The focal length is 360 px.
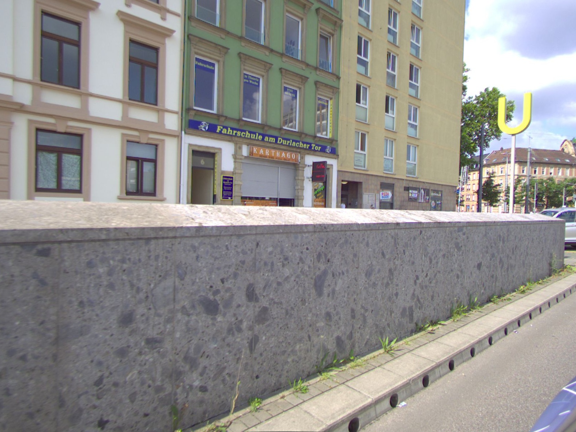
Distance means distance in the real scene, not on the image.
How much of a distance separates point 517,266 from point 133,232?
6.67m

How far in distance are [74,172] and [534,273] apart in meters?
13.0

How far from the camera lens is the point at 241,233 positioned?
2.47m

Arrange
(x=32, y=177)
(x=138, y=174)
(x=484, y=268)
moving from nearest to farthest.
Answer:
(x=484, y=268)
(x=32, y=177)
(x=138, y=174)

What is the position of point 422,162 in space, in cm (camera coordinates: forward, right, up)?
(2584, 977, 373)

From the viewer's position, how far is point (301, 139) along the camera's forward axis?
1804cm

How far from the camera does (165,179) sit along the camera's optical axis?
1359 centimetres

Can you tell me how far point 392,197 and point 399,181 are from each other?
50.9 inches

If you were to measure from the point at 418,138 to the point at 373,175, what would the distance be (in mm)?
5875

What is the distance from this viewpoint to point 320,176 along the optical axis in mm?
17700

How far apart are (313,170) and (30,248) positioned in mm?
16938

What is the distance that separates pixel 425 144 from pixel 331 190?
34.5 ft

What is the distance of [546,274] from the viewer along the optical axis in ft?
24.6

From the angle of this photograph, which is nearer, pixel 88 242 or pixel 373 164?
pixel 88 242

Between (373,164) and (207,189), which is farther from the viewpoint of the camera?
(373,164)

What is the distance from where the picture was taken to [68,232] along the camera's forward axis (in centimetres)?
179

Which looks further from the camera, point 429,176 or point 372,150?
point 429,176

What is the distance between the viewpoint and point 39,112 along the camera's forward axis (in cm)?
1078

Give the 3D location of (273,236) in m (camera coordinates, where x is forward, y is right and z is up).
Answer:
(2.66, -0.11, -0.15)

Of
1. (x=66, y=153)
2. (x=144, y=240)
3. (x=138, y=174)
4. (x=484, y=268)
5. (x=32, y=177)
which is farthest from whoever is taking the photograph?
(x=138, y=174)

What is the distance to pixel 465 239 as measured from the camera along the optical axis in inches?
193

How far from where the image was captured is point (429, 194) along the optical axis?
2676cm

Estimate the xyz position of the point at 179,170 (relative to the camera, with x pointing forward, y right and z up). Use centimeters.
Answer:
(1381, -419, 170)
